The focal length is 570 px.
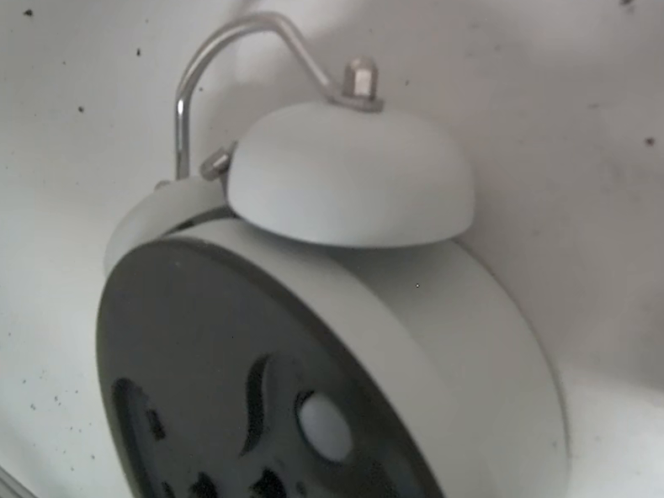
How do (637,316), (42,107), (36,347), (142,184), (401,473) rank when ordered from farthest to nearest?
(36,347) → (42,107) → (142,184) → (637,316) → (401,473)

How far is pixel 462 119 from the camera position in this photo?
0.398 feet

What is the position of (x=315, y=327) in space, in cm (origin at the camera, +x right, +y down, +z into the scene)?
(-0.2, 1.2, 9.1)

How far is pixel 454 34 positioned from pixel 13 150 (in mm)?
272

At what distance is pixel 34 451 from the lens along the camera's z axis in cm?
46.4

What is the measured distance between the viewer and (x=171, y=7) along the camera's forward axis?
0.183 m

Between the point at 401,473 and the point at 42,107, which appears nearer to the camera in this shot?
the point at 401,473

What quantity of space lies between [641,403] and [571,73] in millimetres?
64

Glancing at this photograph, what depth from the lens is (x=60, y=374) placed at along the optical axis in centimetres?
36.6

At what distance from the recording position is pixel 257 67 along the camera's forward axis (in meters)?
0.162

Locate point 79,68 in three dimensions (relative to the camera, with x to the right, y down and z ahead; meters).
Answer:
(-0.100, -0.068, 0.237)

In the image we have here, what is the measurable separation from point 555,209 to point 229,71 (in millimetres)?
105

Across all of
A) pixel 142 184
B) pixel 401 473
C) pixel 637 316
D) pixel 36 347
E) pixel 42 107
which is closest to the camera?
pixel 401 473

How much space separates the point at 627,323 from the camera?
0.109 meters

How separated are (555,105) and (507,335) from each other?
46mm

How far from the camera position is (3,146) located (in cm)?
32.3

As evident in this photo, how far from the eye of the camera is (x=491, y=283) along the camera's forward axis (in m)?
0.126

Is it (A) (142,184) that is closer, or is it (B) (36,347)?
(A) (142,184)

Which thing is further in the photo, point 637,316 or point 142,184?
point 142,184

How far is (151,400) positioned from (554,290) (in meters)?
0.095

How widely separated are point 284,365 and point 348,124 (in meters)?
0.042

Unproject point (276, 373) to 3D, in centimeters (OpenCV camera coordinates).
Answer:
(-0.9, 2.1, 10.3)

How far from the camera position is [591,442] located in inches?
4.83
